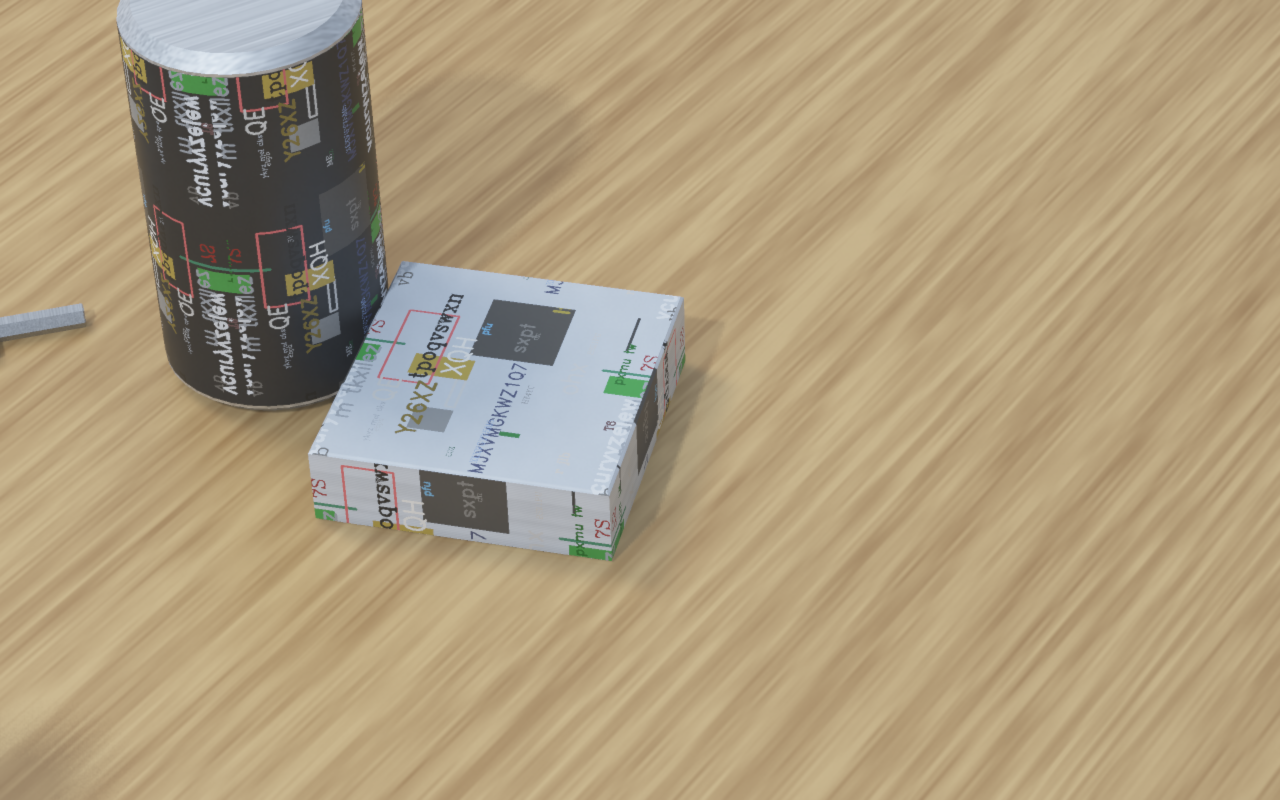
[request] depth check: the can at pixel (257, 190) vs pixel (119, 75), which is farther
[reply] pixel (119, 75)
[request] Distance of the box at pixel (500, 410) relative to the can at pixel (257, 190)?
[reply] about 3.5 in
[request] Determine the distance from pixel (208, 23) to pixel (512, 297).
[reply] about 4.9 in
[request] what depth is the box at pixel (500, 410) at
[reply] about 36.1 in
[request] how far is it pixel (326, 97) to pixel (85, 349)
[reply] about 5.2 in
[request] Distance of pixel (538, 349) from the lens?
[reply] about 36.9 in
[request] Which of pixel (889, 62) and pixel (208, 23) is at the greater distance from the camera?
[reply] pixel (889, 62)
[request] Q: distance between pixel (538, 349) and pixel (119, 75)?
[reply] about 9.0 in
